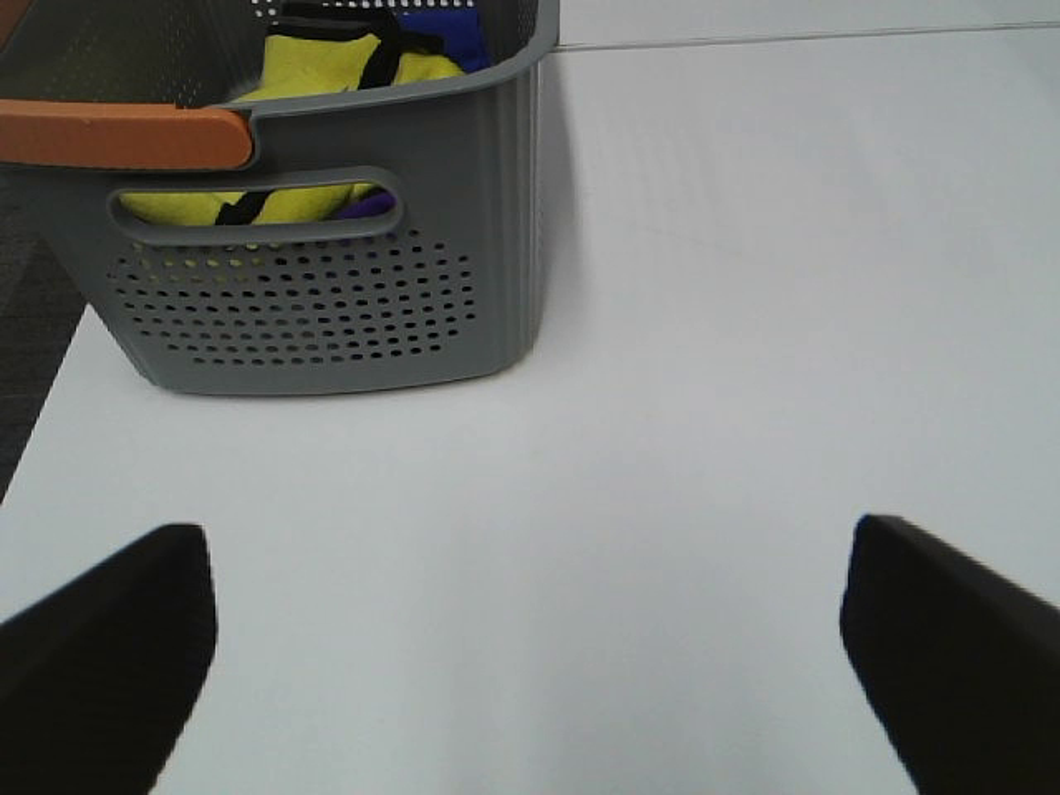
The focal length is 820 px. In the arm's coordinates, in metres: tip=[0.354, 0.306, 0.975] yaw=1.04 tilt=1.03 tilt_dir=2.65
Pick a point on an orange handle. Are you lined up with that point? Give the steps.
Orange handle: at (116, 136)
Spot straight below the gripper: below the picture
Error right in the picture ≈ -0.139 m
Error up in the picture ≈ 0.182 m
Picture right, in the arm's axes = (cos(yaw), sin(yaw)) = (cos(1.04), sin(1.04)) = (0.506, 0.862)
Picture up, in the arm's axes = (-sin(yaw), cos(yaw)) = (-0.862, 0.506)
Move = error right × picture right + error up × picture up = -0.139 × (0.506, 0.862) + 0.182 × (-0.862, 0.506) = (-0.227, -0.028) m
New position = tip + move = (0.354, 0.306) + (-0.227, -0.028) = (0.127, 0.278) m
Length of the move = √((-0.227)² + (-0.028)²) = 0.229 m
Lined up (within 0.02 m)? 0.229 ≥ 0.02, so no
